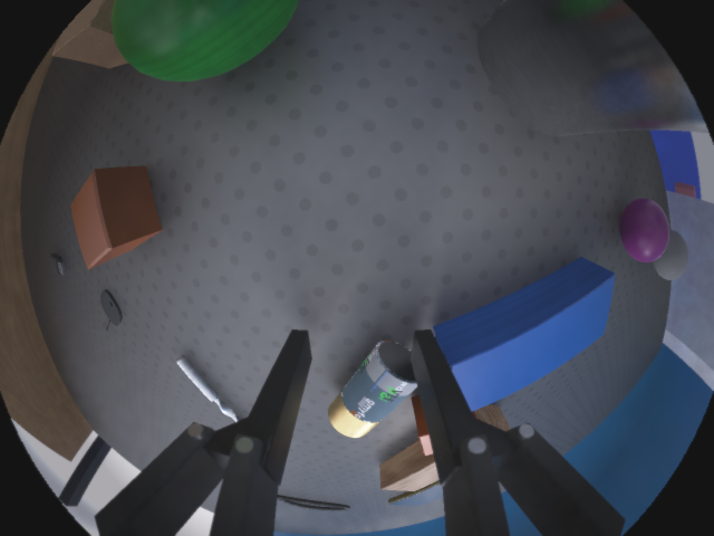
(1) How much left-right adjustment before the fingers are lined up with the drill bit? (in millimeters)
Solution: The left/right displacement of the drill bit relative to the tool tip is 102 millimeters left.
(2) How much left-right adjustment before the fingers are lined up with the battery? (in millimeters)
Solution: The left/right displacement of the battery relative to the tool tip is 5 millimeters right.
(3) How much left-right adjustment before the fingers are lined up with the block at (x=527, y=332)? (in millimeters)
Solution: The left/right displacement of the block at (x=527, y=332) relative to the tool tip is 65 millimeters right.
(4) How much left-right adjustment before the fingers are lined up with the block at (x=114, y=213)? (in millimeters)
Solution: The left/right displacement of the block at (x=114, y=213) relative to the tool tip is 102 millimeters left.
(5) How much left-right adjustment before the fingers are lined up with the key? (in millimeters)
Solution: The left/right displacement of the key relative to the tool tip is 189 millimeters left.
